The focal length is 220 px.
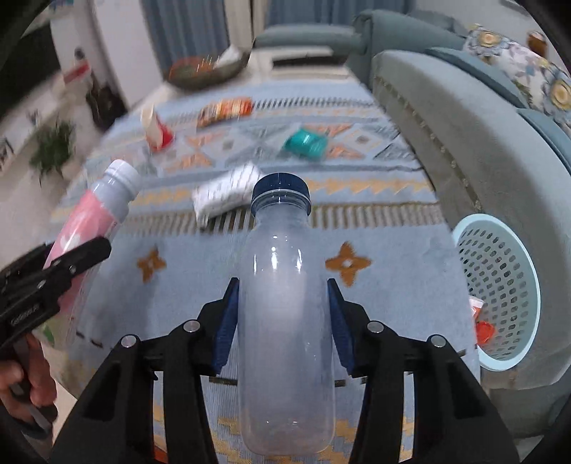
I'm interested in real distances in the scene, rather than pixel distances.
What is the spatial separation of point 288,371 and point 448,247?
0.213m

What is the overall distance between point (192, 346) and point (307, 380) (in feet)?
0.172

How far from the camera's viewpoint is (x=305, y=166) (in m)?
0.271

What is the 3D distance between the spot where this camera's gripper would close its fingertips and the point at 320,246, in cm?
8.8

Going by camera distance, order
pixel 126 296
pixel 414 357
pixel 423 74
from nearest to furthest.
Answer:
pixel 414 357, pixel 126 296, pixel 423 74

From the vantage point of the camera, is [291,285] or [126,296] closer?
[291,285]

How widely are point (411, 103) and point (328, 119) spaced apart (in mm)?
717

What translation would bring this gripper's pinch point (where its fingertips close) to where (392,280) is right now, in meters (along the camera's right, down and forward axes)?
(0.097, 0.008, 0.054)

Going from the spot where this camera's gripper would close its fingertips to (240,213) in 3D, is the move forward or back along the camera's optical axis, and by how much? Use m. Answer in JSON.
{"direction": "forward", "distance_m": 0.108}

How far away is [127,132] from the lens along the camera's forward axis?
0.415 metres

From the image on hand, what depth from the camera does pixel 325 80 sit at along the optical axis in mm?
452

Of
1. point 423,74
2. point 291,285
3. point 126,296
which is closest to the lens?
point 291,285

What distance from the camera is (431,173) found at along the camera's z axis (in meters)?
0.696

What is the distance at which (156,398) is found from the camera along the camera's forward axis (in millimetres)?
131

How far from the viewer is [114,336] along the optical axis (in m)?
0.162

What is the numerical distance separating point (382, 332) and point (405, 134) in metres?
1.050

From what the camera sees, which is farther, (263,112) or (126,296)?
(263,112)

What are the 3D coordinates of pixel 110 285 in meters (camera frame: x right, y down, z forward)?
(-0.209, 0.064, 0.196)

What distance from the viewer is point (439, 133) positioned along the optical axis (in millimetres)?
594

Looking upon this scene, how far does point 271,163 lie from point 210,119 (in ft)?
0.613

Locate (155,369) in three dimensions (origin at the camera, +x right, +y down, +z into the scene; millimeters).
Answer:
(-51, 54, 62)

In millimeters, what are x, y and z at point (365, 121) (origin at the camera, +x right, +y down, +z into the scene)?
(138, -192, 330)

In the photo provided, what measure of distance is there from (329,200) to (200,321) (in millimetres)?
191

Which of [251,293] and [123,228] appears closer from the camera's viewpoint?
[251,293]

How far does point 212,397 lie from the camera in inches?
5.36

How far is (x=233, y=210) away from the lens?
240 millimetres

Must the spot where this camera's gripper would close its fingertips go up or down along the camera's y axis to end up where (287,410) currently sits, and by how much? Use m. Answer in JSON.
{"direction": "down", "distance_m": 0.042}
